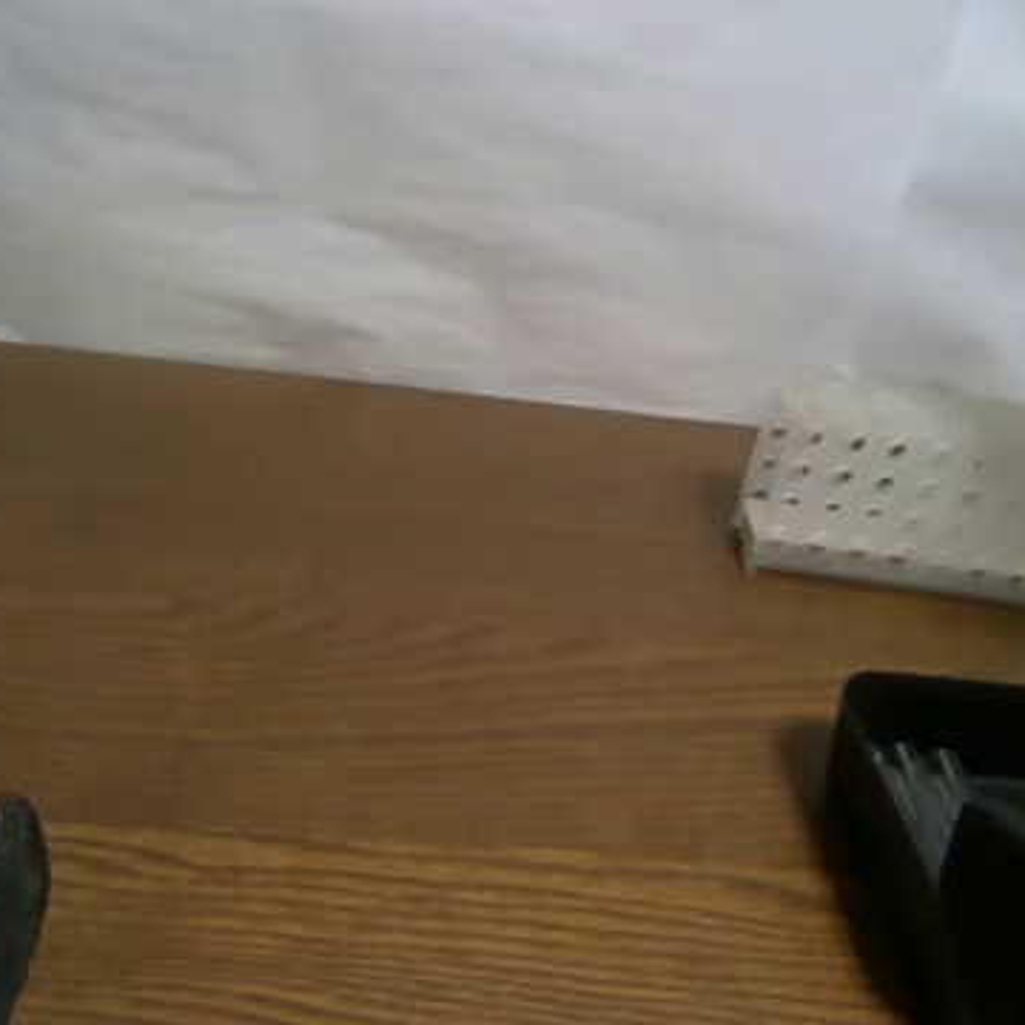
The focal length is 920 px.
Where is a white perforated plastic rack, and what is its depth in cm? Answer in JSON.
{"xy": [935, 488], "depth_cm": 46.3}
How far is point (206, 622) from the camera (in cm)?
39.1
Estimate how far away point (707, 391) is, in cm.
63.9
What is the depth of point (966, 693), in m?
0.35
